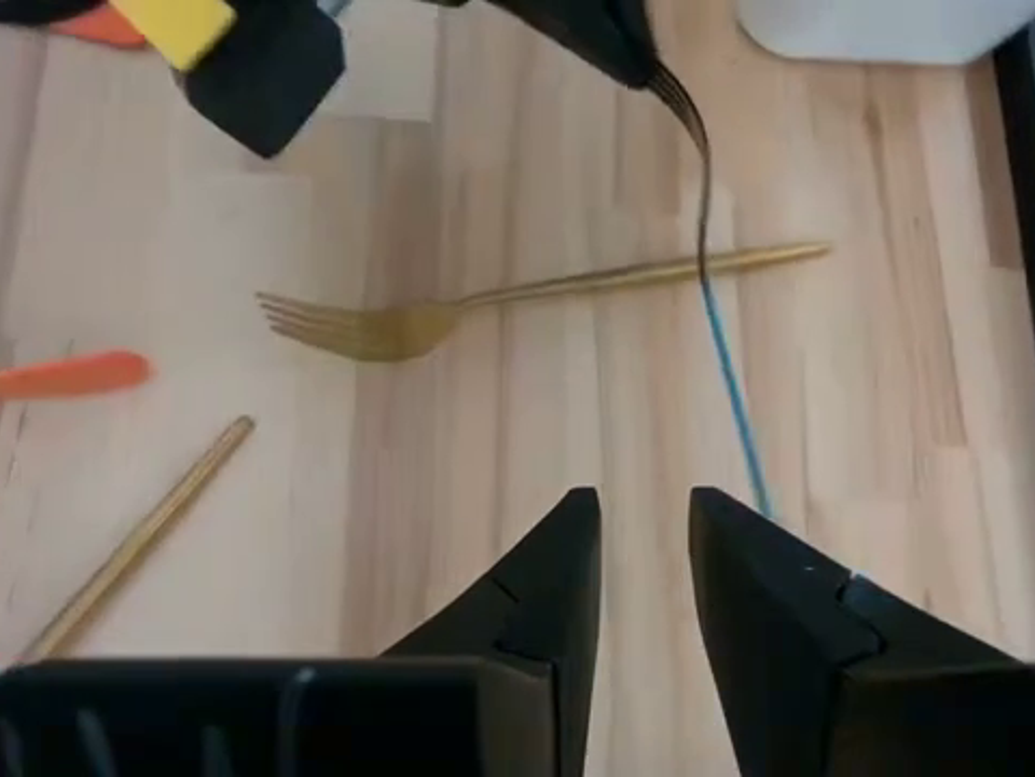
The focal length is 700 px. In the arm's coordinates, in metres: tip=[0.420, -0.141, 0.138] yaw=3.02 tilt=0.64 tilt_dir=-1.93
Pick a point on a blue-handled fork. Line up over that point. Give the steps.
Blue-handled fork: at (729, 389)
Where the gripper would land: (548, 549)
Gap right in the image ≈ 0.067 m
Gap up in the image ≈ 0.060 m
Image right, in the arm's axes = (cos(yaw), sin(yaw)) = (cos(3.02), sin(3.02)) = (-0.993, 0.121)
Image up, in the arm's axes = (-sin(yaw), cos(yaw)) = (-0.121, -0.993)
Move = gap right * image right + gap up * image up = 0.067 * (-0.993, 0.121) + 0.060 * (-0.121, -0.993) = (-0.074, -0.051) m
Target = tip + move = (0.420, -0.141) + (-0.074, -0.051) = (0.346, -0.192) m
Length of the move = sqrt((-0.074)^2 + (-0.051)^2) = 0.090 m
Lined up to begin with (within 0.02 m)? 0.090 >= 0.02, so no
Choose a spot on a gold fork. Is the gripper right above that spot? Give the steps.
Gold fork: at (529, 288)
Where the gripper would land: (548, 549)
Gap right in the image ≈ -0.009 m
Gap up in the image ≈ 0.094 m
Image right, in the arm's axes = (cos(yaw), sin(yaw)) = (cos(3.02), sin(3.02)) = (-0.993, 0.121)
Image up, in the arm's axes = (-sin(yaw), cos(yaw)) = (-0.121, -0.993)
Move = gap right * image right + gap up * image up = -0.009 * (-0.993, 0.121) + 0.094 * (-0.121, -0.993) = (-0.002, -0.094) m
Target = tip + move = (0.420, -0.141) + (-0.002, -0.094) = (0.418, -0.235) m
Length of the move = sqrt((-0.002)^2 + (-0.094)^2) = 0.094 m
Lined up (within 0.02 m)? 0.094 >= 0.02, so no
